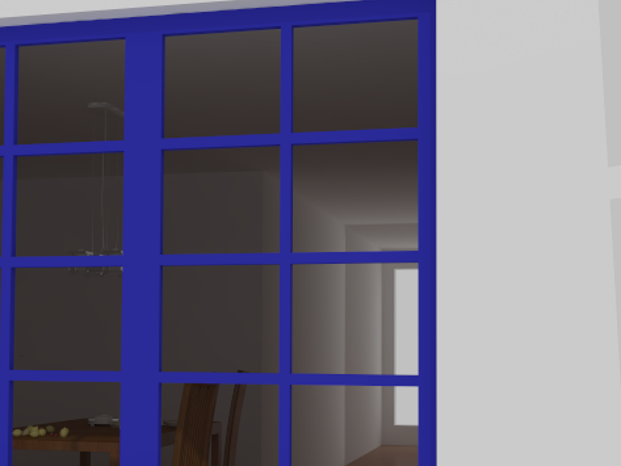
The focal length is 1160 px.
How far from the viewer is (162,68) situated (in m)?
3.39

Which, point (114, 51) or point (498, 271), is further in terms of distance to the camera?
point (114, 51)

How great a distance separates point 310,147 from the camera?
7652 millimetres

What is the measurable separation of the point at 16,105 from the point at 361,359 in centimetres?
1004

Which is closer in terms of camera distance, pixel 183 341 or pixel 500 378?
pixel 500 378

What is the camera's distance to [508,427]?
9.89ft

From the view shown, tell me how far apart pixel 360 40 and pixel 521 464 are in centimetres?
252

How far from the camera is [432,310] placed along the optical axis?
3165mm

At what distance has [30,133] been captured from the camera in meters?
7.09

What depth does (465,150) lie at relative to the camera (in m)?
3.11

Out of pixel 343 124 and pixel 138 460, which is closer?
pixel 138 460

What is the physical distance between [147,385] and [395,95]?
3.19 metres

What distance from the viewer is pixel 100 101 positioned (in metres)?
6.21

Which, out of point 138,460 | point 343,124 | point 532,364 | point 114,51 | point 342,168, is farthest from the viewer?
point 342,168

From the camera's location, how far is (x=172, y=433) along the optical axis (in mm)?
6088

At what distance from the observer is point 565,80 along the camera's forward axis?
10.1 ft

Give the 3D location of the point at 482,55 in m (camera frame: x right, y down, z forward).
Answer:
(0.45, -0.46, 3.13)

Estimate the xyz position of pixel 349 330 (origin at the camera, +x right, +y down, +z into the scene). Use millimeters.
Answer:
(417, 1037, 12442)

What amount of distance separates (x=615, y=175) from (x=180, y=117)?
3955mm

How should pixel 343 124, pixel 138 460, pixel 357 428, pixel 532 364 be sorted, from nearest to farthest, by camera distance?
1. pixel 532 364
2. pixel 138 460
3. pixel 343 124
4. pixel 357 428

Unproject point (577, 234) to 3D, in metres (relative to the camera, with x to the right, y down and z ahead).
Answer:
(0.68, 0.01, 3.03)

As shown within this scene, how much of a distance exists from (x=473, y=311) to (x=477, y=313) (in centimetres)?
1

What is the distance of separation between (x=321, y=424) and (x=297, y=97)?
519cm
